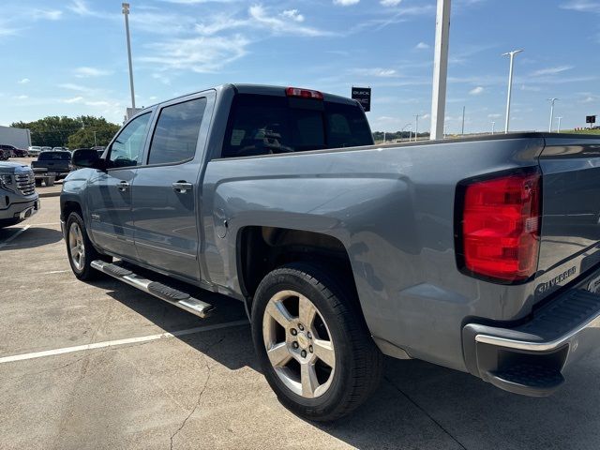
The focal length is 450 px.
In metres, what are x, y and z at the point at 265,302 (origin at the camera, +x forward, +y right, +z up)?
(2.75, -0.21, -0.48)

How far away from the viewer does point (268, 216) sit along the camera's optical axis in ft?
8.70

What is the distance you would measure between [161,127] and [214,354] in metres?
2.03

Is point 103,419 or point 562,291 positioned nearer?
point 562,291

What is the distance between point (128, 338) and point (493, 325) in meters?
3.21

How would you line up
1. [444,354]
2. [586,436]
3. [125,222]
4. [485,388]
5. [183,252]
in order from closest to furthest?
[444,354], [586,436], [485,388], [183,252], [125,222]

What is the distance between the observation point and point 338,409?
7.89 feet

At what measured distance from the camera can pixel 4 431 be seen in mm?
2660

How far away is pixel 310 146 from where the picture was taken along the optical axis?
12.8 feet

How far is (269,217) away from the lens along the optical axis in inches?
104

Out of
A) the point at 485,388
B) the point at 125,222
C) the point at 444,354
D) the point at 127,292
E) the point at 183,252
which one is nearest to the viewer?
the point at 444,354

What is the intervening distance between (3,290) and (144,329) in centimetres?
259

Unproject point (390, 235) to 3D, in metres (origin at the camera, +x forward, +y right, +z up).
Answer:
(2.03, 0.41, -0.05)

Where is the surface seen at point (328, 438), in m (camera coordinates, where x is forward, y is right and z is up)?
(2.48, 0.16, -1.19)

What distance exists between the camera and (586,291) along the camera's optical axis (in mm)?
2246

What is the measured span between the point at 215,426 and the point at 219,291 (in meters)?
0.97

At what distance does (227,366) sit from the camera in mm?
3398

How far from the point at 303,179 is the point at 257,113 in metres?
1.32

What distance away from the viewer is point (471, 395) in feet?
9.52

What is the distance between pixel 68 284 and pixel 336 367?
15.0 ft

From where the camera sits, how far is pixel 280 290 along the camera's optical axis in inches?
104

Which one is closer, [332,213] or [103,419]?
[332,213]

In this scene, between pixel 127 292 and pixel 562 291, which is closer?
pixel 562 291
